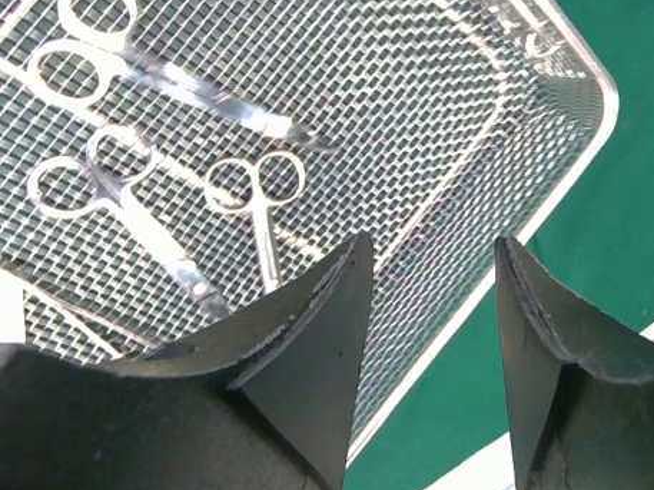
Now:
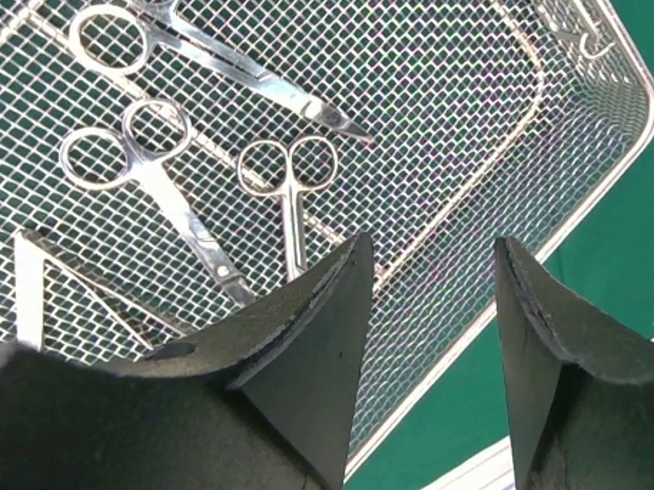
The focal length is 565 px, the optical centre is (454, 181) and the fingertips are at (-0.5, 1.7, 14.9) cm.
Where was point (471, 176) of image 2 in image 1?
[440, 181]
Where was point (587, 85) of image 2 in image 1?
[547, 83]
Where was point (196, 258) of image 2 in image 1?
[172, 278]
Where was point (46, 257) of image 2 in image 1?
[24, 286]
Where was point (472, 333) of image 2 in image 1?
[447, 334]
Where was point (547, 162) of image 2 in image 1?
[514, 161]
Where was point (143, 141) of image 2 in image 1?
[108, 169]
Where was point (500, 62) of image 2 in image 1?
[457, 67]
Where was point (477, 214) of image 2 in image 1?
[449, 217]
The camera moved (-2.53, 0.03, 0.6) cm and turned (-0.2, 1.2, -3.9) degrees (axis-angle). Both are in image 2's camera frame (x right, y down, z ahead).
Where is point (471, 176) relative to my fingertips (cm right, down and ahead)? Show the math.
Match in image 1: (440, 181)
Lens distortion: small
Without the rotation = (440, 181) rotated by (0.2, -1.2, 3.9) degrees = (428, 178)
Disparity in x = 428 - 471 = -43 px
Pixels from centre = 428 - 454 = -26 px
Depth = (focal length · move right - pixels from centre · move ahead) / disparity = (565 · (-2.53) - (-26) · 0.6) / (-43) = (-1429.45 - (-15.6)) / (-43) = -1413.85 / (-43) = 32.9 cm
Right of the camera = (x - centre x) · depth / focal length = (471 - 454) · 32.9 / 565 = 1.0 cm
Down from the camera = (y - centre y) · depth / focal length = (176 - 181) · 32.9 / 565 = -0.3 cm
From the fingertips = (right, down, depth) - fingertips = (1.0, -0.3, 32.9) - (-0.5, 1.7, 14.9) = (1.5, -2.0, 18.0) cm
Between the fingers? no
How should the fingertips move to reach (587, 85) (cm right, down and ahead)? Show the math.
Match in image 1: (547, 83)
Lens distortion: small
Without the rotation = (547, 83) rotated by (0.2, -1.2, 3.9) degrees = (541, 87)
Disparity in x = 541 - 587 = -46 px
Pixels from centre = 541 - 454 = 87 px
Depth = (focal length · move right - pixels from centre · move ahead) / disparity = (565 · (-2.53) - 87 · 0.6) / (-46) = (-1429.45 - 52.2) / (-46) = -1481.65 / (-46) = 32.2 cm
Right of the camera = (x - centre x) · depth / focal length = (587 - 454) · 32.2 / 565 = 7.6 cm
Down from the camera = (y - centre y) · depth / focal length = (85 - 181) · 32.2 / 565 = -5.5 cm
From the fingertips = (right, down, depth) - fingertips = (7.6, -5.5, 32.2) - (-0.5, 1.7, 14.9) = (8.1, -7.2, 17.3) cm
Between the fingers? no
